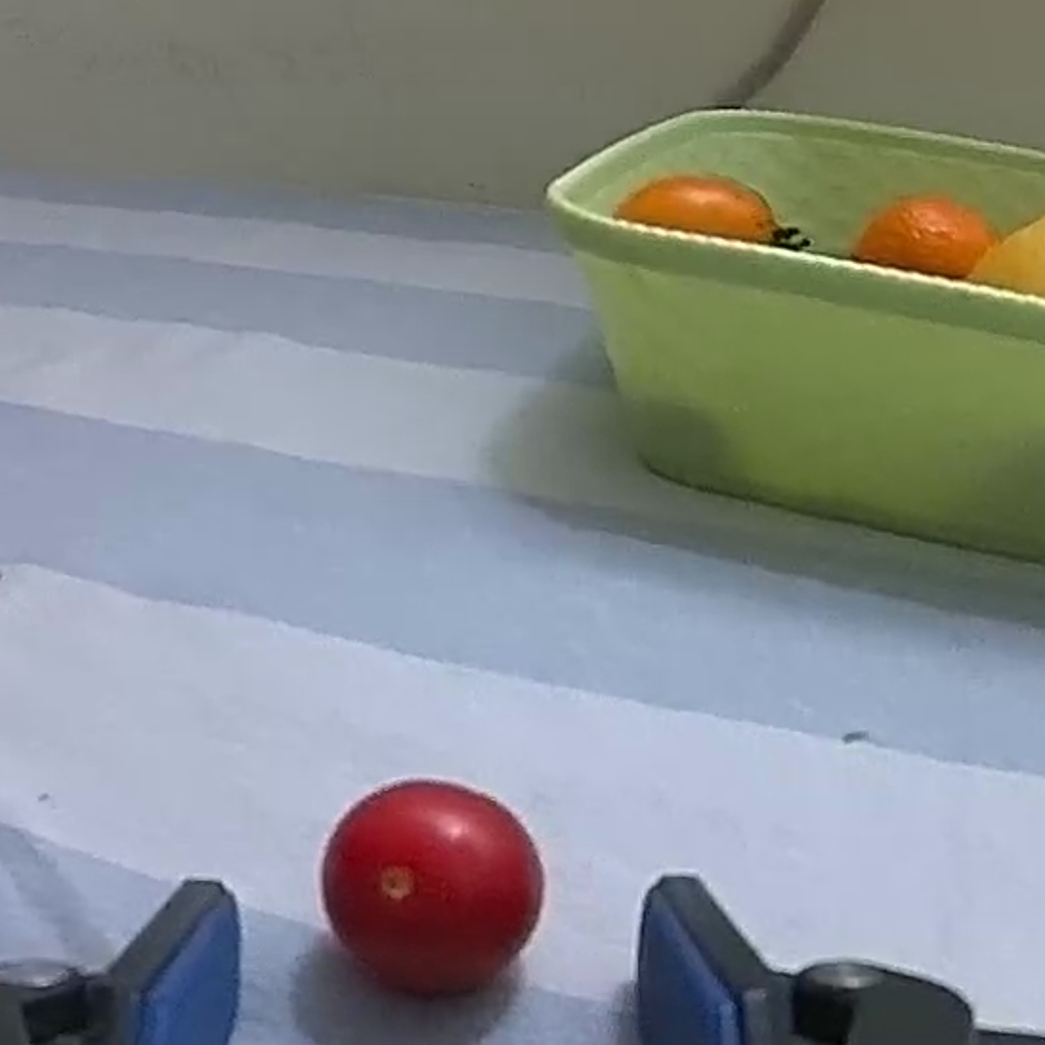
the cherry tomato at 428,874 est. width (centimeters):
2.5
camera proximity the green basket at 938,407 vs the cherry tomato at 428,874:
cherry tomato
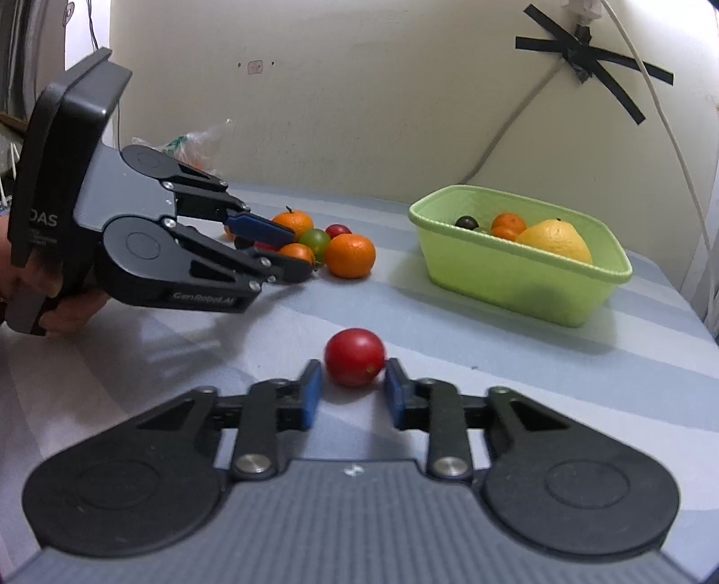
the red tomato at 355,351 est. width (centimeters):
2.7
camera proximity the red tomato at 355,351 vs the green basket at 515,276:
red tomato
